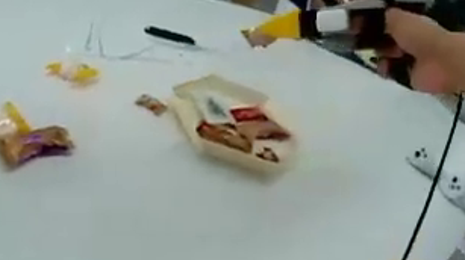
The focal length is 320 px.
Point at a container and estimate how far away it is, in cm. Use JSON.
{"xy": [208, 89], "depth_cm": 53.8}
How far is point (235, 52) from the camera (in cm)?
79.8
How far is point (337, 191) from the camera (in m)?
0.471
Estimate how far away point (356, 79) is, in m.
1.084
